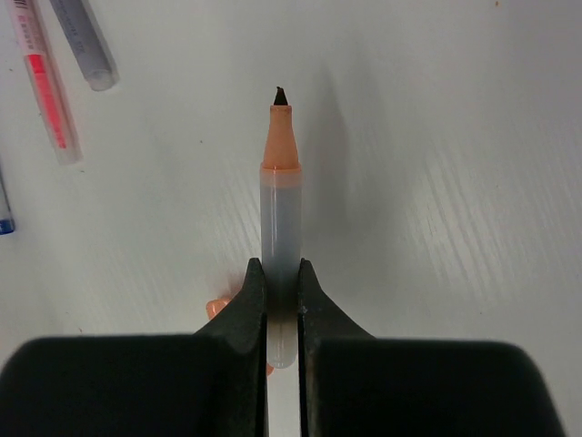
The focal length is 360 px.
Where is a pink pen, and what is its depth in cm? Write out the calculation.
Position in the image: (51, 96)
Edges: (31, 84), (55, 76)
Apparent size = √((55 - 31)² + (84 - 76)²) = 25 px
Actual size ≈ 1.3 cm
Distance from the camera = focal length · actual size / apparent size = 360 · 1.3 / 25 = 18.7 cm
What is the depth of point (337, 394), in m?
0.034
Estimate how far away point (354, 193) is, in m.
0.152
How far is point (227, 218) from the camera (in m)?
0.169
